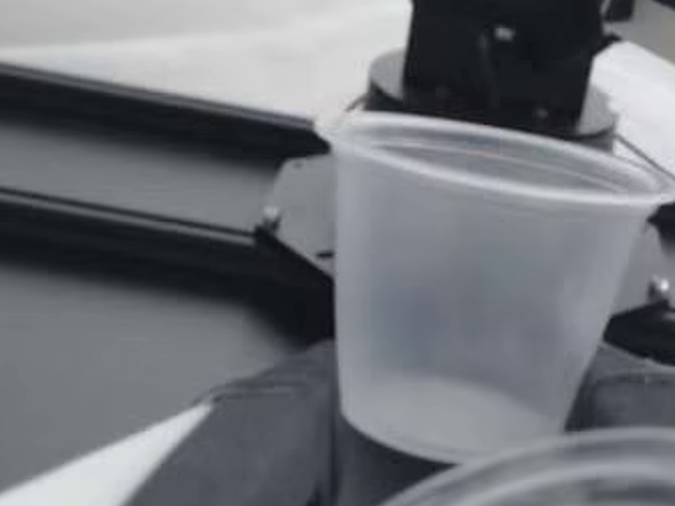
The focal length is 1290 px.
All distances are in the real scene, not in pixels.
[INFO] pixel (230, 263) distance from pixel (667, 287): 20.6cm
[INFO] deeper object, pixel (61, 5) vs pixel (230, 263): pixel (61, 5)
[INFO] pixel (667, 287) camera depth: 59.6cm
